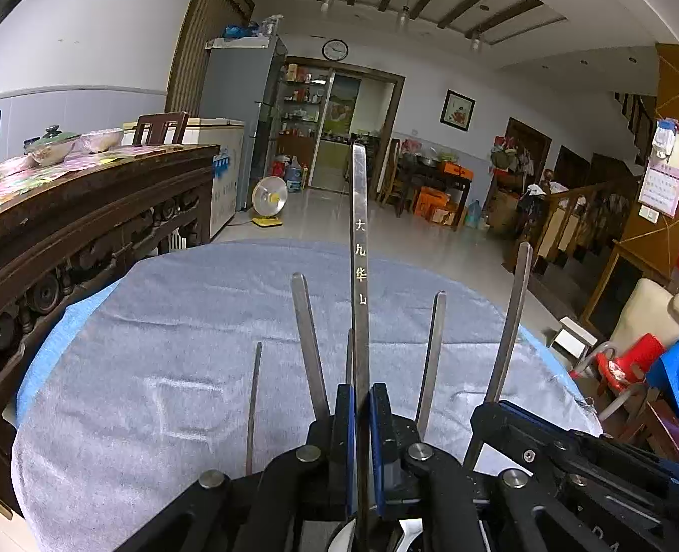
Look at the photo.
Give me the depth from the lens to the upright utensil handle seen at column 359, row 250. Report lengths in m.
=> 0.12 m
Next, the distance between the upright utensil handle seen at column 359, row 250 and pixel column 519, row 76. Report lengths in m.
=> 5.59 m
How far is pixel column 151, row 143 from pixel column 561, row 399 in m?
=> 1.69 m
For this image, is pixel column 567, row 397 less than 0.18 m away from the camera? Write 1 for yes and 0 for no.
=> 0
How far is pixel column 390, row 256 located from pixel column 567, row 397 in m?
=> 2.26 m
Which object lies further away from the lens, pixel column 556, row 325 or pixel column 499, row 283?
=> pixel column 499, row 283
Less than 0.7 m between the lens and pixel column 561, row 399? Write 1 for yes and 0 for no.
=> 1
